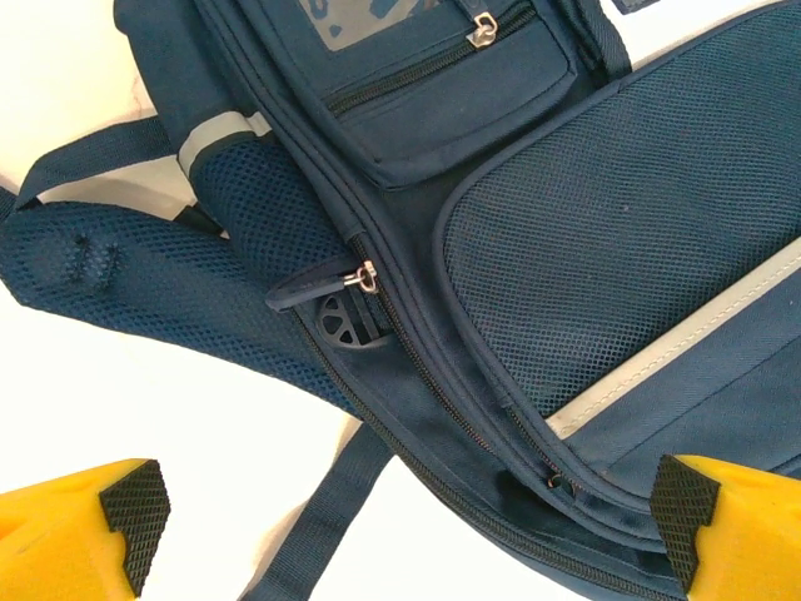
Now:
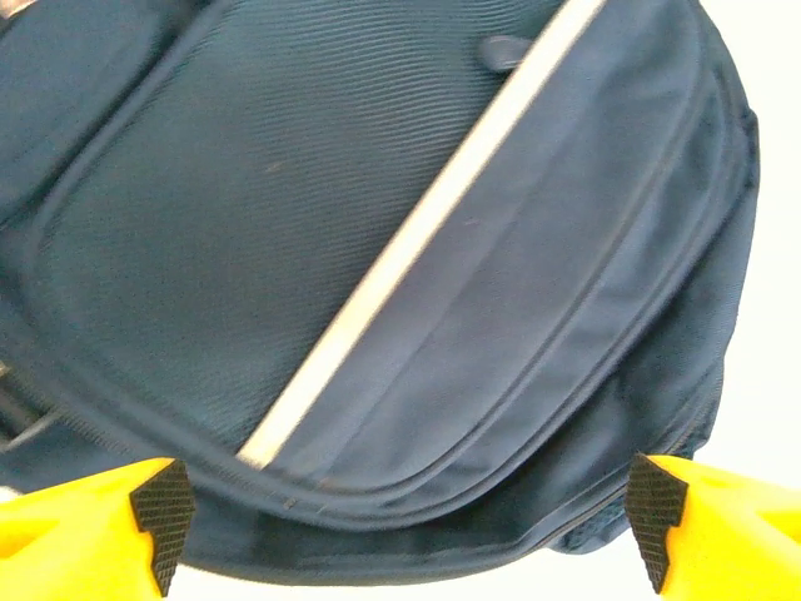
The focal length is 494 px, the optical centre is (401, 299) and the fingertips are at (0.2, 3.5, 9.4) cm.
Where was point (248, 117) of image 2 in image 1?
[621, 166]
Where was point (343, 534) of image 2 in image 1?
[581, 529]
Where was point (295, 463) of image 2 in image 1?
[587, 447]
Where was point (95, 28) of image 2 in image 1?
[530, 72]
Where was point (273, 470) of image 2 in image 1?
[569, 444]
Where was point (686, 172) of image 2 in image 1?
out of view
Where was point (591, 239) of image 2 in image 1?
out of view
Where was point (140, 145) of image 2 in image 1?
[538, 162]
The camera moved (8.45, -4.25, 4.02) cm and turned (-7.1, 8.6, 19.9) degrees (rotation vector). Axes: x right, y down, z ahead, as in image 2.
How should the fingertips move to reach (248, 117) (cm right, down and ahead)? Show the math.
Match in image 1: (621, 166)
Lens distortion: small
With the camera's turn undone = (621, 166) rotated by (7.1, -8.6, -19.9) degrees = (479, 51)
Disparity in x = 479 − 248 = 231 px
Pixels from centre = 479 − 401 = 78 px
Depth = (focal length × move right − pixels from centre × move ahead) ÷ disparity = (494 × 8.45 − 78 × 4.02) ÷ 231 = (4174.3 − 313.56) ÷ 231 = 3860.74 ÷ 231 = 16.7 cm
Right of the camera = (x − centre x) × depth ÷ focal length = (248 − 401) × 16.7 ÷ 494 = -5.2 cm
Down from the camera = (y − centre y) × depth ÷ focal length = (117 − 299) × 16.7 ÷ 494 = -6.2 cm
Offset = (right, down, depth) − fingertips = (-5.2, -6.2, 16.7) − (0.2, 3.5, 9.4) = (-5.4, -9.7, 7.3) cm
Between the fingers? no
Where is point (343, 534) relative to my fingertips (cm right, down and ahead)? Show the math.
Match in image 1: (581, 529)
Lens distortion: small
With the camera's turn undone = (581, 529) rotated by (7.1, -8.6, -19.9) degrees = (547, 395)
Disparity in x = 547 − 343 = 204 px
Pixels from centre = 547 − 401 = 146 px
Depth = (focal length × move right − pixels from centre × move ahead) ÷ disparity = (494 × 8.45 − 146 × 4.02) ÷ 204 = (4174.3 − 586.92) ÷ 204 = 3587.38 ÷ 204 = 17.6 cm
Right of the camera = (x − centre x) × depth ÷ focal length = (343 − 401) × 17.6 ÷ 494 = -2.1 cm
Down from the camera = (y − centre y) × depth ÷ focal length = (534 − 299) × 17.6 ÷ 494 = 8.4 cm
Offset = (right, down, depth) − fingertips = (-2.1, 8.4, 17.6) − (0.2, 3.5, 9.4) = (-2.3, 4.9, 8.2) cm
Between the fingers? no
